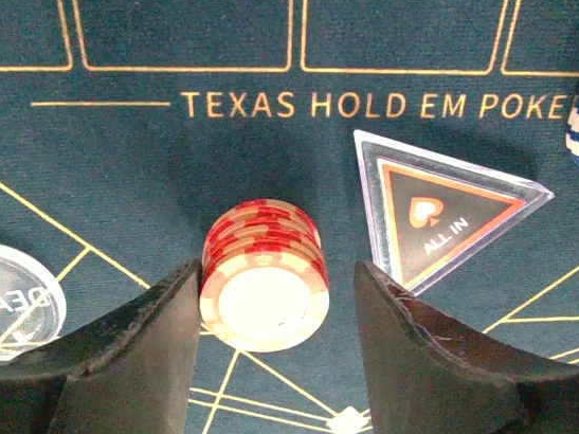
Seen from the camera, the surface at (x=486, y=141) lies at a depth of 0.154 m.
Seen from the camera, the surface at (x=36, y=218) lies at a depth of 0.151 m.
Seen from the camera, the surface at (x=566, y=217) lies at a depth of 0.172 m.
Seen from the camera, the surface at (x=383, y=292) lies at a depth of 0.111 m.
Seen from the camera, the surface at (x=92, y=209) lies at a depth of 0.152 m.
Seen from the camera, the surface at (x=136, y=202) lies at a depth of 0.152 m.
